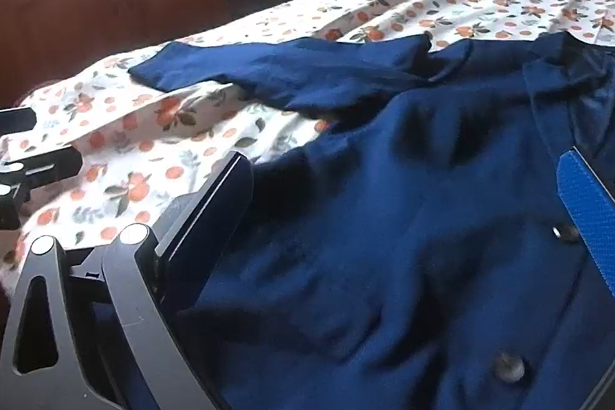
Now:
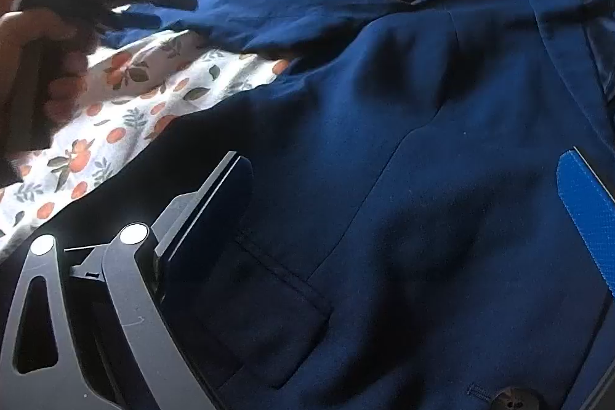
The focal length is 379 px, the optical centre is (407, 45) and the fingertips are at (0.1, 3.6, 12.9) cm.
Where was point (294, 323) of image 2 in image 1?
[355, 317]
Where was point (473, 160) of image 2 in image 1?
[480, 207]
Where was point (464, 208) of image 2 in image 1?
[474, 239]
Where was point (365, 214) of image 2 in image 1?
[404, 242]
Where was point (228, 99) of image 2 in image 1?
[286, 153]
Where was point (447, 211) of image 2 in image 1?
[462, 241]
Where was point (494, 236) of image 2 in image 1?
[494, 257]
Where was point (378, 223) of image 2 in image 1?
[414, 248]
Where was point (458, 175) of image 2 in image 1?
[470, 215]
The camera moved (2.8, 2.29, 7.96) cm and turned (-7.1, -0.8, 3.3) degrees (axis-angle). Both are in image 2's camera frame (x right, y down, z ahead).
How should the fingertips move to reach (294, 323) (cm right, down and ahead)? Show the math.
In image 1: (355, 317)
Lens distortion: too large to triangulate
Estimated depth ≈ 12.1 cm
Right of the camera ≈ -4.7 cm
Down from the camera ≈ 11.6 cm
From the fingertips = (right, down, depth) - fingertips = (-4.7, 11.6, 12.1) - (0.1, 3.6, 12.9) = (-4.8, 8.0, -0.8) cm
Between the fingers? no
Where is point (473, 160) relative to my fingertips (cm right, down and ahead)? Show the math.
In image 1: (480, 207)
Lens distortion: too large to triangulate
Estimated depth ≈ 17.6 cm
Right of the camera ≈ 3.2 cm
Down from the camera ≈ 5.6 cm
From the fingertips = (right, down, depth) - fingertips = (3.2, 5.6, 17.6) - (0.1, 3.6, 12.9) = (3.1, 2.0, 4.7) cm
Between the fingers? no
